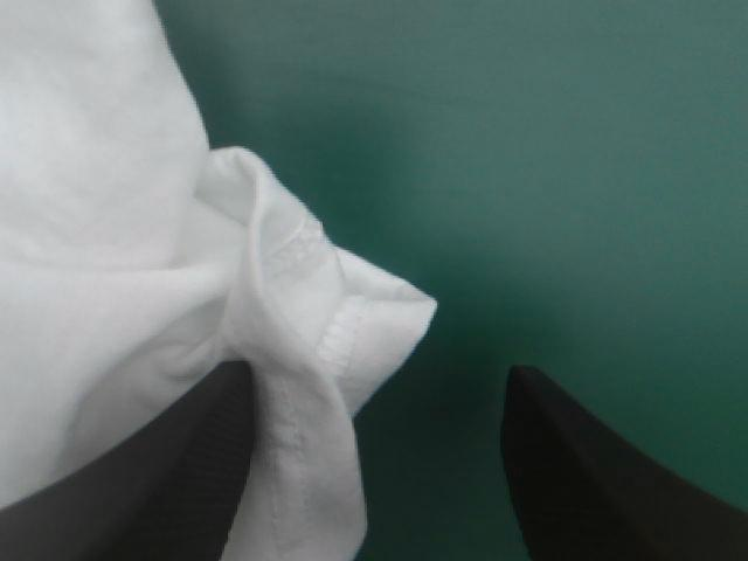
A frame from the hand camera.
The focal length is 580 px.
side shift to align with the stitched sleeve hem near (x=333, y=333) = left by 0.9 cm
the stitched sleeve hem near (x=333, y=333) offset above or below gripper aim (wrist camera) = up by 1.7 cm
